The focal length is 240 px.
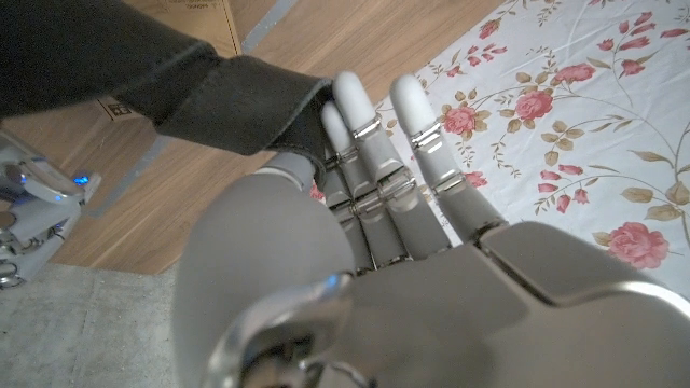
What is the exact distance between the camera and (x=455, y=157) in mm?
409

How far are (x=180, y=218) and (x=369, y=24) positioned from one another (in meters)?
0.604

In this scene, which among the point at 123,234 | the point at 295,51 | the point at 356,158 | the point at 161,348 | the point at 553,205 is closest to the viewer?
the point at 356,158

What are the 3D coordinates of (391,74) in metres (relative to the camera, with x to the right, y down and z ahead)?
(0.100, -0.259, 0.516)

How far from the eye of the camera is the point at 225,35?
319mm

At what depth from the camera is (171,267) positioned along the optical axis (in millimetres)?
759

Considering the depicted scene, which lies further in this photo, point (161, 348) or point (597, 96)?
point (161, 348)

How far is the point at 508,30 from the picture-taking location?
454 millimetres

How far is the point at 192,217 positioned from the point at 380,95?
1.810 ft

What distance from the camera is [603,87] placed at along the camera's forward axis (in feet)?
1.083

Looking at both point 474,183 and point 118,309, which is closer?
point 474,183

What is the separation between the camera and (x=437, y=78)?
48.6 cm

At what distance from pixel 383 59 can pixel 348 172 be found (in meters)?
0.450

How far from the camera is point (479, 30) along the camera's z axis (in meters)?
0.487

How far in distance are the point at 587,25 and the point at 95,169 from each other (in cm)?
89.2

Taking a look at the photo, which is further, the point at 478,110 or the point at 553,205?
the point at 478,110

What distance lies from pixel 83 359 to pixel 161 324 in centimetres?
16.8

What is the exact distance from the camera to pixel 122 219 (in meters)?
0.565

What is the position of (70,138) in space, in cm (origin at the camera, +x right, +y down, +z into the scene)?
(-47.1, -10.5, 41.0)

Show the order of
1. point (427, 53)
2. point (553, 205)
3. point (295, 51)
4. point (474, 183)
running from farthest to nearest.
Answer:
point (427, 53)
point (295, 51)
point (474, 183)
point (553, 205)

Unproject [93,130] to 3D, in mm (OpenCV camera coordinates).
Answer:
(-437, -118, 414)

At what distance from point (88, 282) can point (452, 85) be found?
1003 millimetres

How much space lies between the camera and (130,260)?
2.212 feet
